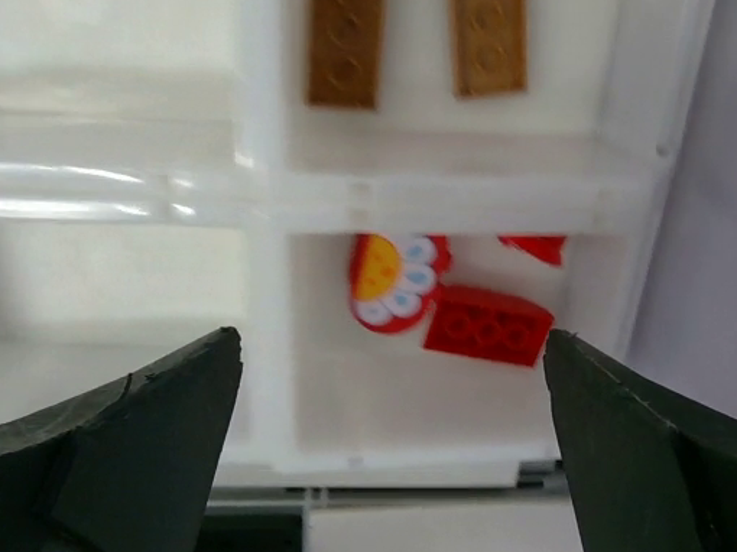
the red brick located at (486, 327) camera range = 28.5 centimetres.
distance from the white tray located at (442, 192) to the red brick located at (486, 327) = 10.9 centimetres.
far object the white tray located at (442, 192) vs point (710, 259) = Point (710, 259).
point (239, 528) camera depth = 36.8 centimetres.
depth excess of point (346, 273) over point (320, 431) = 4.4 centimetres.
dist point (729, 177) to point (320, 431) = 20.8 centimetres.
